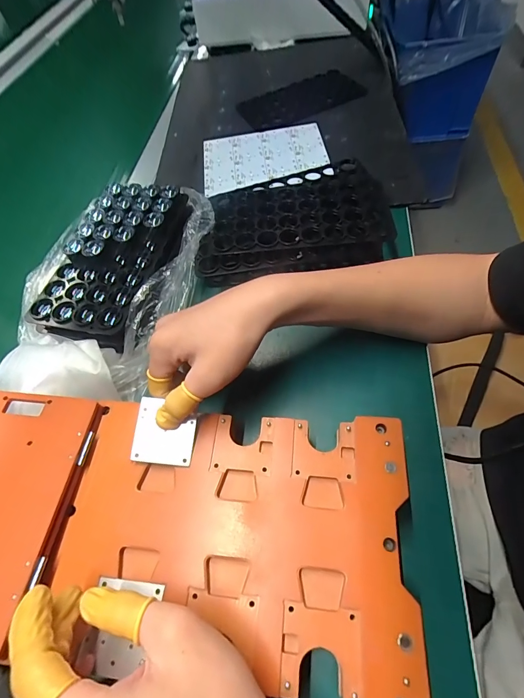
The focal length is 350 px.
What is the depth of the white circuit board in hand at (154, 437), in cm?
26.8
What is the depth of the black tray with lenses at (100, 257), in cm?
35.2
